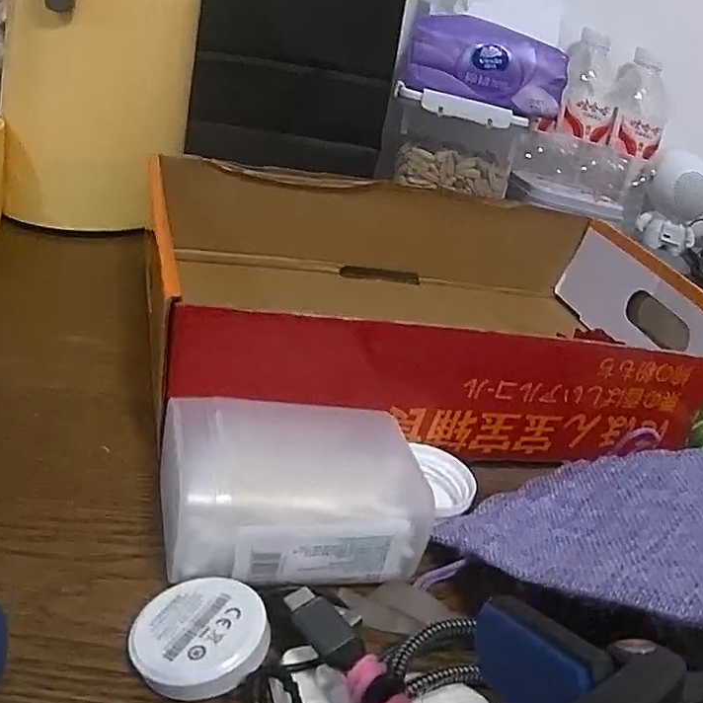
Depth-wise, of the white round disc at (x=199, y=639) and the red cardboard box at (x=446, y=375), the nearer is the white round disc.
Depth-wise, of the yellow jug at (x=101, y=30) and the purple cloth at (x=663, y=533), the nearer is the purple cloth.
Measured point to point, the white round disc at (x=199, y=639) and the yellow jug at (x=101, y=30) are 39 cm apart.
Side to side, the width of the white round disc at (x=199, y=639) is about 4 cm.
